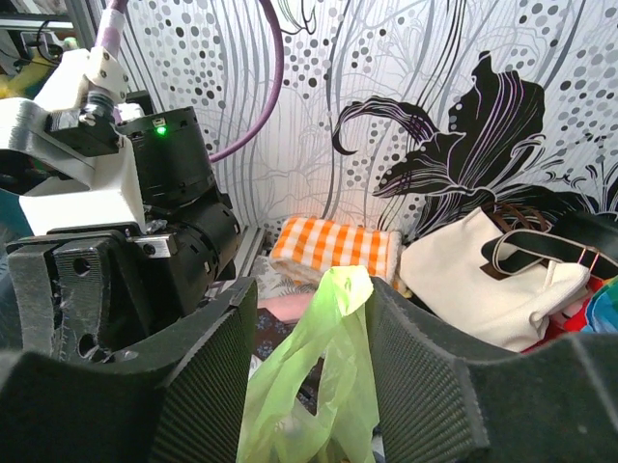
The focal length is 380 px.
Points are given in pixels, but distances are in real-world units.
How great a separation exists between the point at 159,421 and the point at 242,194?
81.9 cm

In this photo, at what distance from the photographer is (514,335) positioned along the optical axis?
0.564 metres

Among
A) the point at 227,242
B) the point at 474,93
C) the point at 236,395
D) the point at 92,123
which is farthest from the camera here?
the point at 474,93

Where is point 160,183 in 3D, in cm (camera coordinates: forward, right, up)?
(22.8, -9.1, 3.2)

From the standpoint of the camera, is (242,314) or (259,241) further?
(259,241)

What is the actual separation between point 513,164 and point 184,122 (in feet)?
2.094

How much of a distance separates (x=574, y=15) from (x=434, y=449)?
64.2 centimetres

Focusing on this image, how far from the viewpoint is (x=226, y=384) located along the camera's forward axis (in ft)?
0.324

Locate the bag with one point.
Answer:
(333, 357)

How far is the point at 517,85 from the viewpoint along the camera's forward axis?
0.581 metres

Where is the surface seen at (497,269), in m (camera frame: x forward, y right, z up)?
(0.668, 0.335, -0.059)

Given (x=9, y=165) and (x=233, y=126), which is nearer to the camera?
(x=9, y=165)

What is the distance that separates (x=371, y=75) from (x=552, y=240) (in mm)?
400

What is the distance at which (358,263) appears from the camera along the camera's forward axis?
2.500 ft

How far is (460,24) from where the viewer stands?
0.536m

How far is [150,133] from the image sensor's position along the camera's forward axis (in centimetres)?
21.6

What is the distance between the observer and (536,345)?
1.926 feet

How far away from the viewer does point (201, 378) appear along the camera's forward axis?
78 mm
